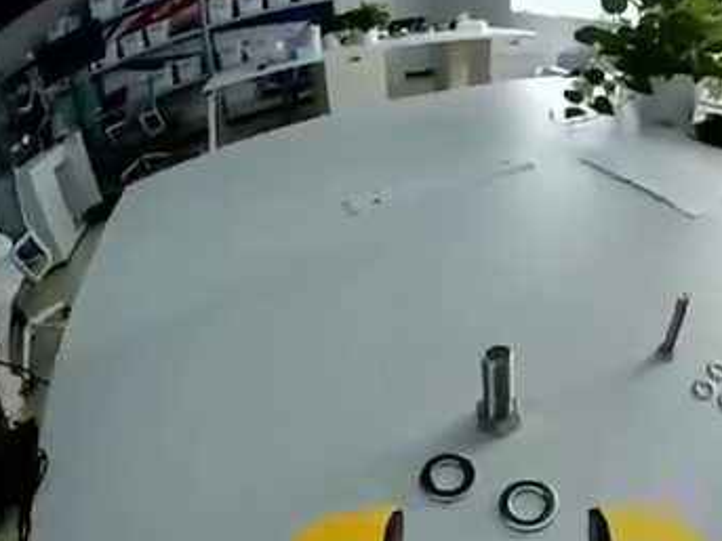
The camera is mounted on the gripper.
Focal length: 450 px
nearer to lens (point [491, 398] / point [243, 251]):
point [491, 398]
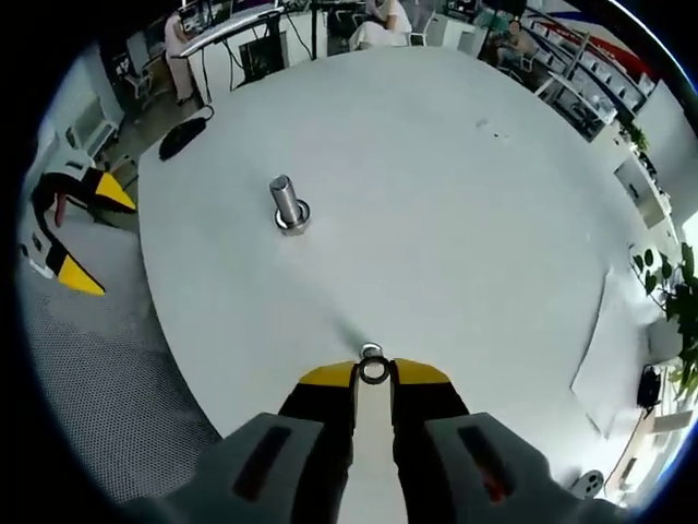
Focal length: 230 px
nearer to lens (point [324, 342] / point [513, 201]):
point [324, 342]
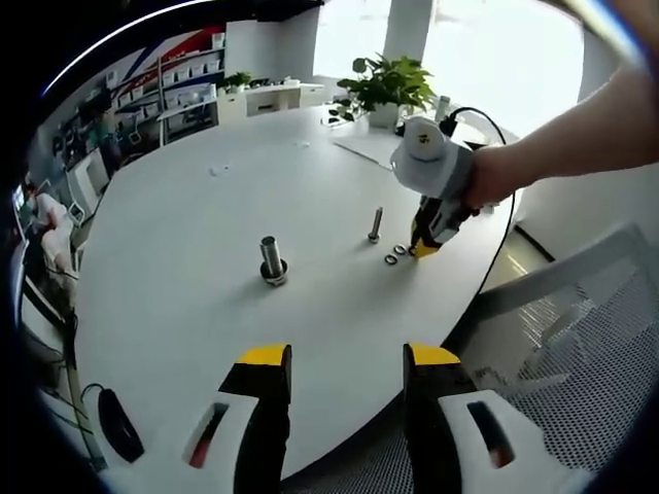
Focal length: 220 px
nearer to lens (point [226, 198] / point [303, 171]):
point [226, 198]
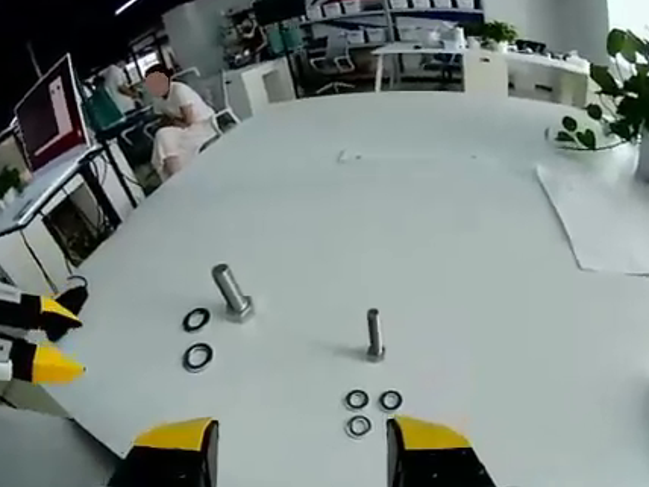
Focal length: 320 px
nearer to lens (point [546, 176] / point [135, 302]):
point [135, 302]
